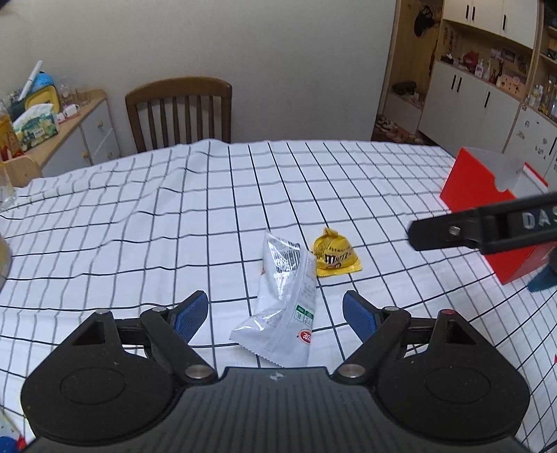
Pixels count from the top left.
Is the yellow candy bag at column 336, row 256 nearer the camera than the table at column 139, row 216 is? Yes.
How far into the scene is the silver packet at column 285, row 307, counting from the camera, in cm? 20.7cm.
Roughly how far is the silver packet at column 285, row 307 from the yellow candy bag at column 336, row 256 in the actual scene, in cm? 8.6cm.
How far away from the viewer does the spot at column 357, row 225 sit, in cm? 33.5cm.
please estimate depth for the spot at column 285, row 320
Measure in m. 0.203m.
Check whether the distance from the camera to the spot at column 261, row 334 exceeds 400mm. No.
